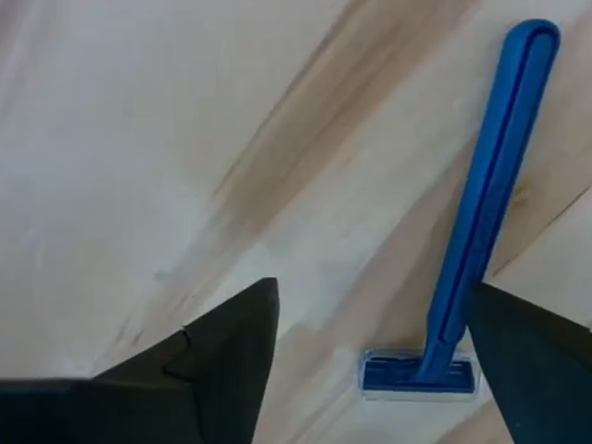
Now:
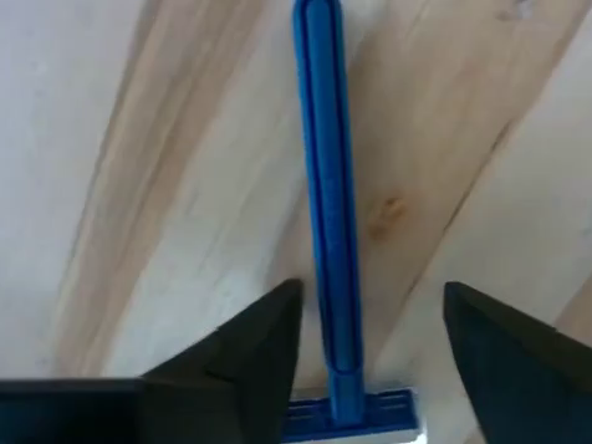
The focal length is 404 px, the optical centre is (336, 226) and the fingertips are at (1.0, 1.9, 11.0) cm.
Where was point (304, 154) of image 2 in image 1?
[470, 145]
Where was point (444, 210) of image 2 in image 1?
[557, 206]
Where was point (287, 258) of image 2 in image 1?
[412, 224]
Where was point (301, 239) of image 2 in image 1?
[432, 208]
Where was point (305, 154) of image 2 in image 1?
[476, 150]
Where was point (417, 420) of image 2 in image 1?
[474, 386]
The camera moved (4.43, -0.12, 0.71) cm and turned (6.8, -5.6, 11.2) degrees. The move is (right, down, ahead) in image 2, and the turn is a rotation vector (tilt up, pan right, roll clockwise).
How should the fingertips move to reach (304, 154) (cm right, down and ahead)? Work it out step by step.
In image 1: (470, 145)
Lens distortion: small
Without the rotation = (470, 145) rotated by (-6.8, 5.6, -11.2) degrees = (498, 163)
Disparity in x = 498 - 304 = 194 px
Pixels from centre = 498 - 336 = 162 px
Depth = (focal length × move right - pixels from centre × move ahead) / disparity = (404 × 4.43 - 162 × 0.71) / 194 = (1789.72 - 115.02) / 194 = 1674.7 / 194 = 8.6 cm
Right of the camera = (x - centre x) × depth / focal length = (304 - 336) × 8.6 / 404 = -0.7 cm
Down from the camera = (y - centre y) × depth / focal length = (154 - 226) × 8.6 / 404 = -1.5 cm
From the fingertips = (right, down, depth) - fingertips = (-0.7, -1.5, 8.6) - (1.0, 1.9, 11.0) = (-1.7, -3.4, -2.4) cm
Between the fingers? no
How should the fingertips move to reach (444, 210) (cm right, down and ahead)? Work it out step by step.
In image 1: (557, 206)
Lens distortion: small
Without the rotation = (557, 206) rotated by (-6.8, 5.6, -11.2) degrees = (606, 205)
Disparity in x = 606 - 444 = 162 px
Pixels from centre = 606 - 336 = 270 px
Depth = (focal length × move right - pixels from centre × move ahead) / disparity = (404 × 4.43 - 270 × 0.71) / 162 = (1789.72 - 191.7) / 162 = 1598.02 / 162 = 9.9 cm
Right of the camera = (x - centre x) × depth / focal length = (444 - 336) × 9.9 / 404 = 2.6 cm
Down from the camera = (y - centre y) × depth / focal length = (210 - 226) × 9.9 / 404 = -0.4 cm
From the fingertips = (right, down, depth) - fingertips = (2.6, -0.4, 9.9) - (1.0, 1.9, 11.0) = (1.6, -2.3, -1.1) cm
Between the fingers? no
